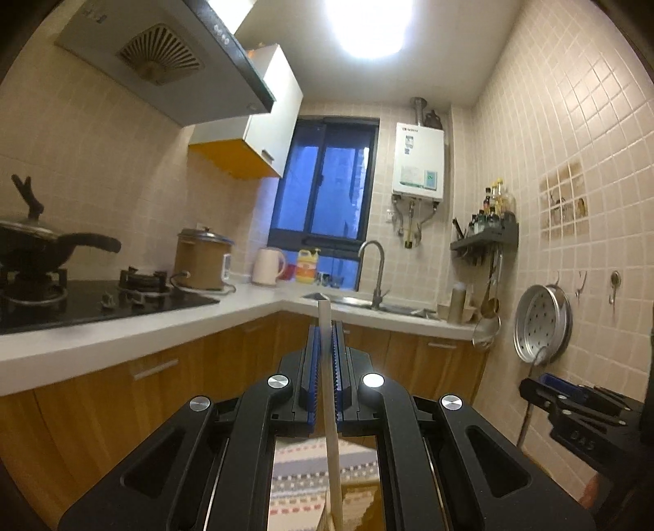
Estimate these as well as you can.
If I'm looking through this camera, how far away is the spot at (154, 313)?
around 19.6 in
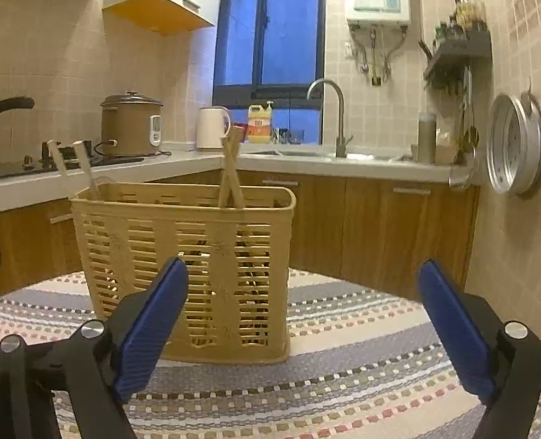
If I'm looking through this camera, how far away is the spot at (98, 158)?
around 37.9 in
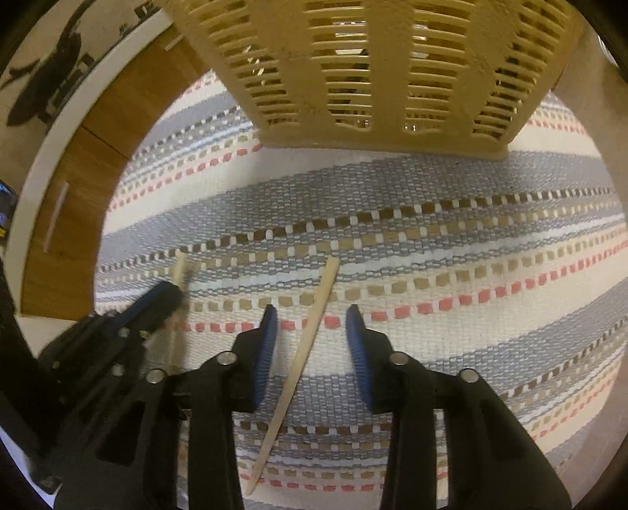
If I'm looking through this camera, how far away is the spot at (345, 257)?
around 5.5 in
